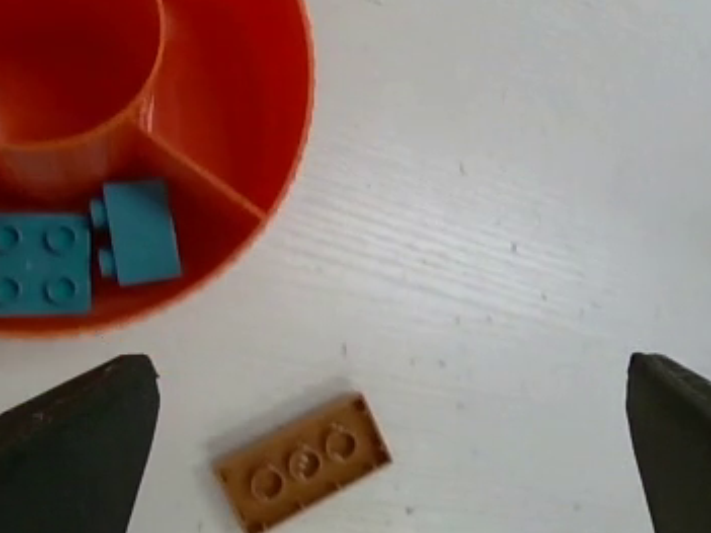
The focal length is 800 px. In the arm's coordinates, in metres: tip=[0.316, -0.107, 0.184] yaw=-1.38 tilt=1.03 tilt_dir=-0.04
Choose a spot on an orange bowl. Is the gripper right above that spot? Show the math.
Orange bowl: at (90, 19)
Going straight down, the gripper lands at: (245, 366)
Error right in the image ≈ -0.058 m
Error up in the image ≈ 0.101 m
Image right, in the arm's axes = (cos(yaw), sin(yaw)) = (cos(-1.38), sin(-1.38)) = (0.190, -0.982)
Image up, in the arm's axes = (-sin(yaw), cos(yaw)) = (0.982, 0.190)
Move = error right × image right + error up × image up = -0.058 × (0.190, -0.982) + 0.101 × (0.982, 0.190) = (0.088, 0.076) m
New position = tip + move = (0.316, -0.107) + (0.088, 0.076) = (0.404, -0.031) m
Distance to move = √(0.088² + 0.076²) = 0.116 m
Lined up (within 0.02 m)? 0.116 ≥ 0.02, so no
